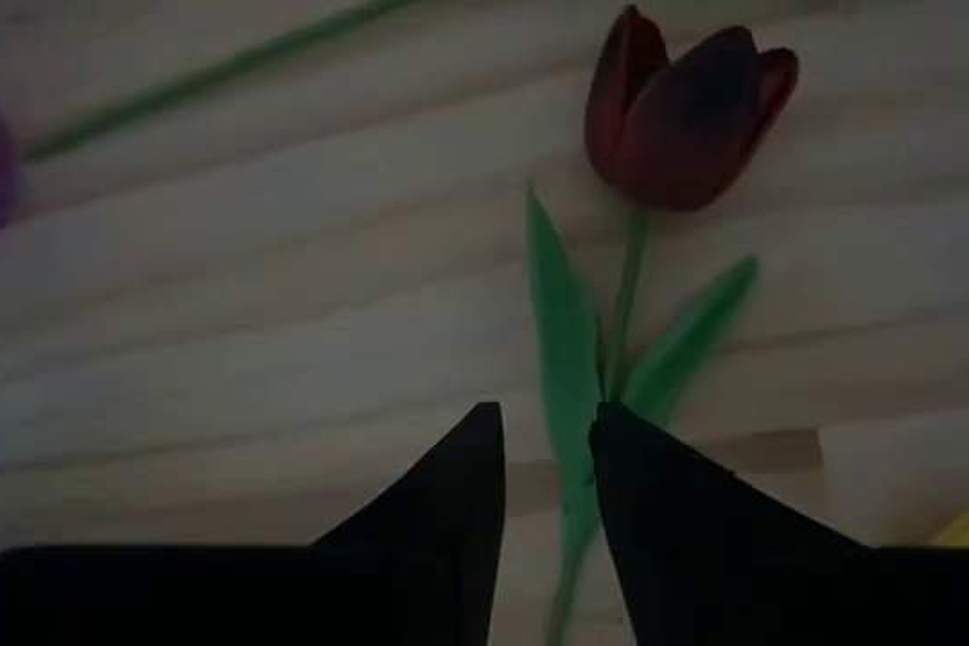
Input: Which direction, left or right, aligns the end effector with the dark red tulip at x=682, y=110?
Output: right
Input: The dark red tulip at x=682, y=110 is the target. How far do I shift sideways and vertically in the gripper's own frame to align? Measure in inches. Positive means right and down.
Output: (1.3, -2.2)
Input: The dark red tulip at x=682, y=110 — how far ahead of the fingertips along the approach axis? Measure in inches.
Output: 2.0
